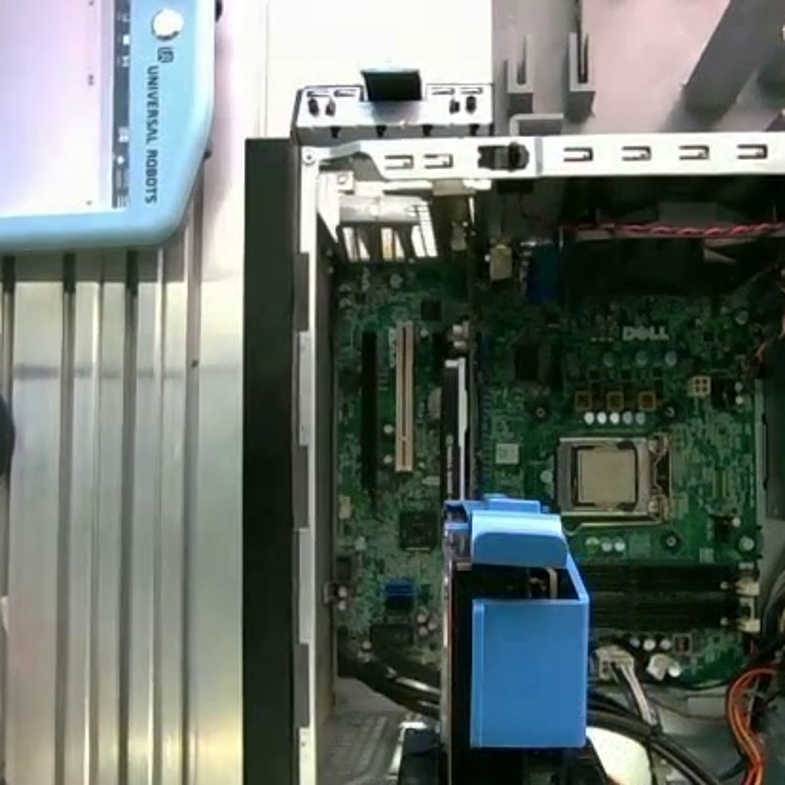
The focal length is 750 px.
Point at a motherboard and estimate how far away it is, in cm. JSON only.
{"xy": [602, 406], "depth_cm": 43.5}
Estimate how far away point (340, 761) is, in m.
0.357
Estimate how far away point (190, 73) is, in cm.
42.6
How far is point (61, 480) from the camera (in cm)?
46.1
